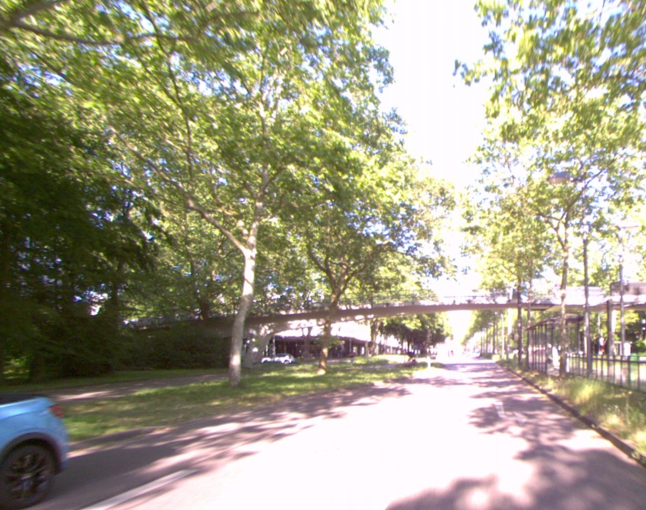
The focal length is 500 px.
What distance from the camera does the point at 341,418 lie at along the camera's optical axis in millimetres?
12900

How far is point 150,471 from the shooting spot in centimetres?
826

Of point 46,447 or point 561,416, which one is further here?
point 561,416

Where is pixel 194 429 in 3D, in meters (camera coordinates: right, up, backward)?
(-2.84, -4.10, -12.56)

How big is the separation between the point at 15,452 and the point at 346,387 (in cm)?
1636

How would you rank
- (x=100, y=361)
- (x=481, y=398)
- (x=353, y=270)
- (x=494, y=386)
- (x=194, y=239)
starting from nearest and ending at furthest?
(x=481, y=398) → (x=494, y=386) → (x=100, y=361) → (x=353, y=270) → (x=194, y=239)

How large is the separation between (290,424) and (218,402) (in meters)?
5.17

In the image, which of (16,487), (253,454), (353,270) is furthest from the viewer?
(353,270)

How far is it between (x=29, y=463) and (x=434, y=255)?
26479mm

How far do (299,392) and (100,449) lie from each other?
9.64m

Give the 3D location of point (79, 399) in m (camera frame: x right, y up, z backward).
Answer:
(-7.50, -4.89, -18.91)

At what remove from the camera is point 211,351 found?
39.2 m

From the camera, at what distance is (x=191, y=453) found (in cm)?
959

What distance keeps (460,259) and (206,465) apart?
2234 centimetres

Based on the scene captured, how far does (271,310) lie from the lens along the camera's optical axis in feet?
135

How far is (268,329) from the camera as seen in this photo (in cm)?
4446

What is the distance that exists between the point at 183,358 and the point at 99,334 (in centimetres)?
1307

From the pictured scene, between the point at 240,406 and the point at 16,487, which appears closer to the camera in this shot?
the point at 16,487

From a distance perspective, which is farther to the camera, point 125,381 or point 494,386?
point 125,381

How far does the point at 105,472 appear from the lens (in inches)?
336

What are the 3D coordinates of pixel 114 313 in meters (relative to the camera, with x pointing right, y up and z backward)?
(-8.93, -2.95, -26.90)

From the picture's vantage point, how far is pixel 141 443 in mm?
11096

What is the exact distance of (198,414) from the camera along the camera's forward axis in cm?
1478
